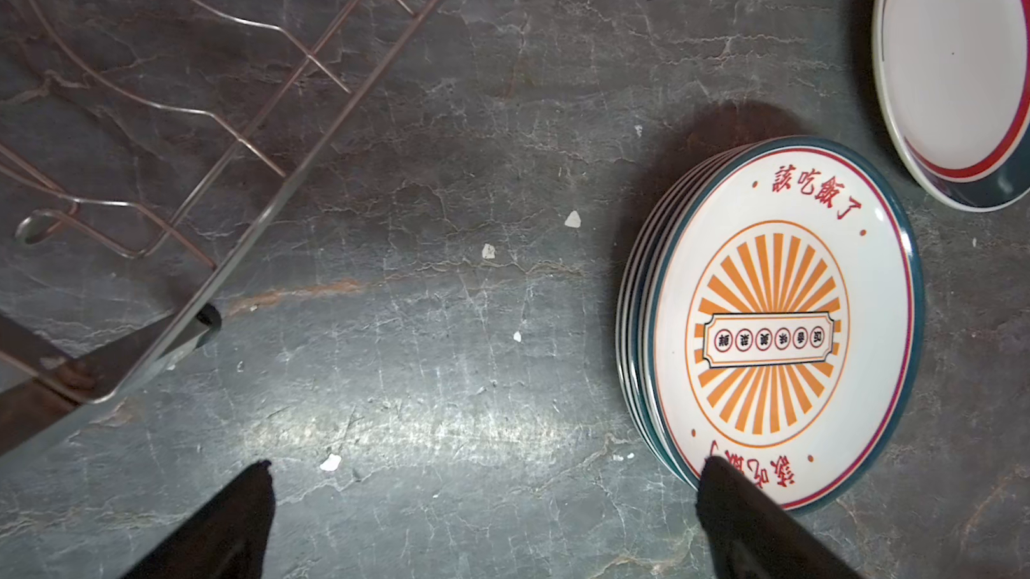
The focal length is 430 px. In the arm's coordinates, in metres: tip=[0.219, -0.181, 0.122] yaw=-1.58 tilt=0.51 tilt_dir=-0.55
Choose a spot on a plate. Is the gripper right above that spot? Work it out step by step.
Plate: at (976, 9)
Where the gripper would land: (414, 347)
Error right in the image ≈ 0.374 m
Error up in the image ≈ 0.188 m
Image right, in the arm's axes = (cos(yaw), sin(yaw)) = (cos(-1.58), sin(-1.58)) = (-0.009, -1.000)
Image up, in the arm's axes = (-sin(yaw), cos(yaw)) = (1.000, -0.009)
Move = error right × image right + error up × image up = 0.374 × (-0.009, -1.000) + 0.188 × (1.000, -0.009) = (0.185, -0.376) m
Goal = tip + move = (0.219, -0.181) + (0.185, -0.376) = (0.404, -0.557) m
Distance to move = √(0.185² + (-0.376)²) = 0.419 m
Lined up (within 0.02 m)? 0.419 ≥ 0.02, so no
